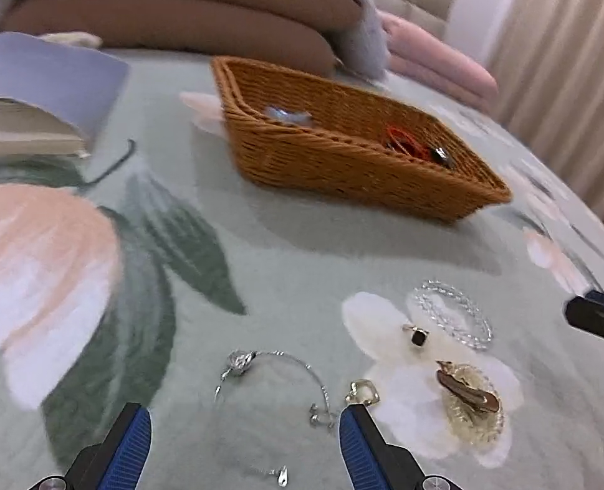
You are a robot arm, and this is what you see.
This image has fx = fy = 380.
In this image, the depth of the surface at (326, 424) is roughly 16.4 centimetres.
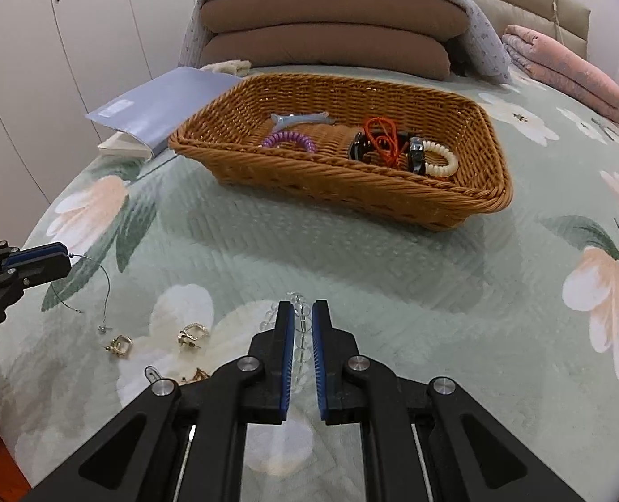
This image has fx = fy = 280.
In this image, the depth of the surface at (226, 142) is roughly 27.8 centimetres.
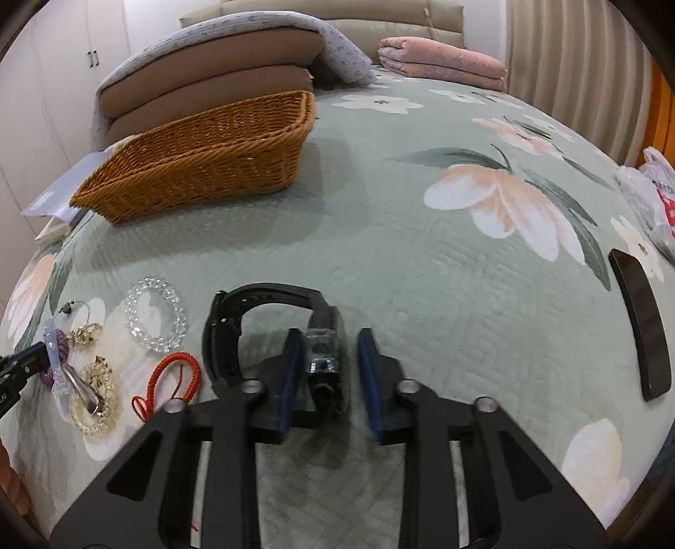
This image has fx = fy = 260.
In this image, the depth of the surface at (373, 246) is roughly 17.7 centimetres.
